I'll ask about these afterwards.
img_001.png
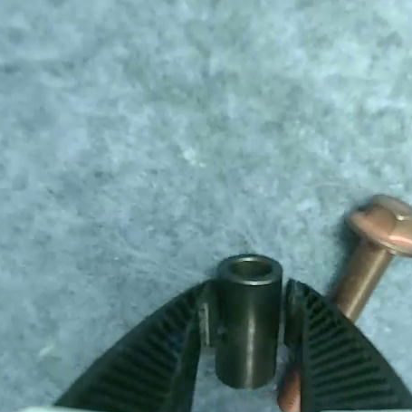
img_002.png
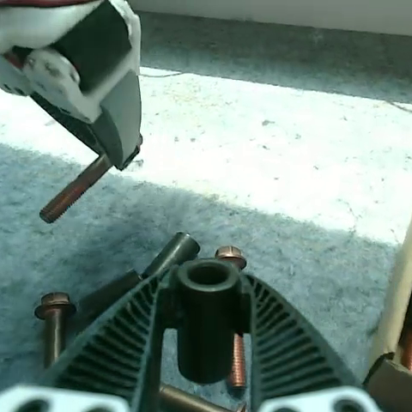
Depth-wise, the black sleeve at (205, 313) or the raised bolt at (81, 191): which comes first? the black sleeve
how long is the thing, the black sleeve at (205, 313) approx. 4.0 cm
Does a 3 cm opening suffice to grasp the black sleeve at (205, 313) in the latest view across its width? yep
